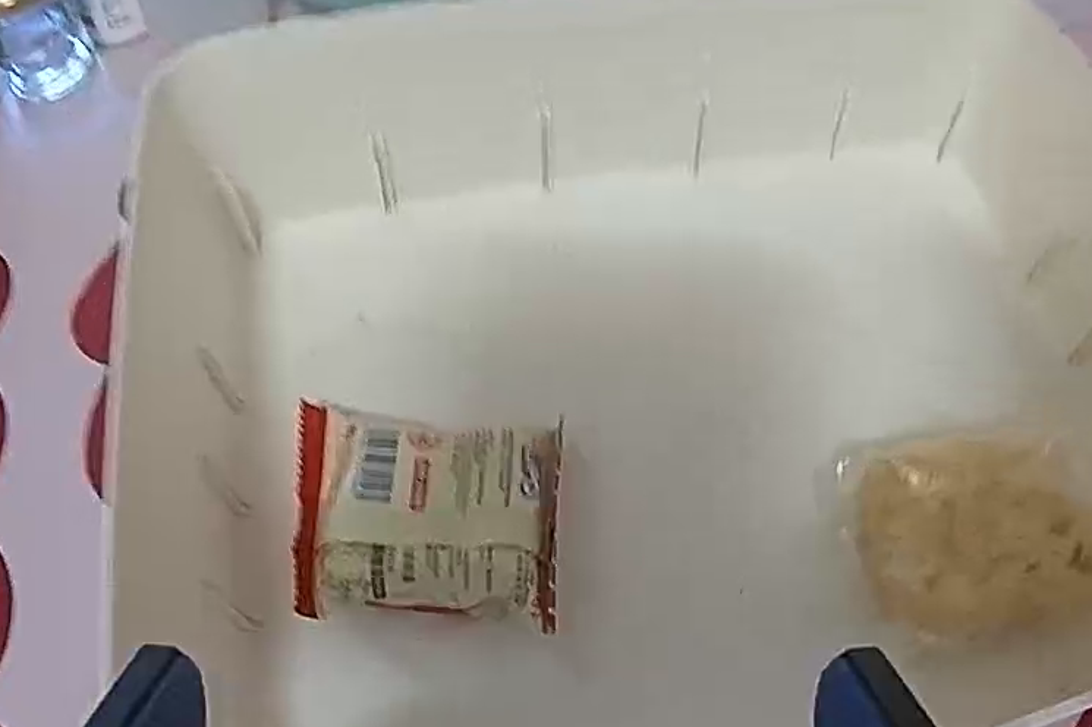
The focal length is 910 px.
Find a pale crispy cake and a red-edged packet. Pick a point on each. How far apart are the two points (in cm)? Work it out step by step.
Pale crispy cake: at (988, 529), depth ≈ 22.6 cm
Red-edged packet: at (428, 518), depth ≈ 25.3 cm
Gap in the image plane ≈ 15.7 cm
Depth gap = 25.3 - 22.6 = 2.7 cm
Total distance = √(gap in the image plane² + depth gap²) = √(15.7² + 2.7²) = 15.9 cm
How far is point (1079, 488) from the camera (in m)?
0.254
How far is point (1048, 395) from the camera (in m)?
0.284
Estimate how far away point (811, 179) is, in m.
0.334
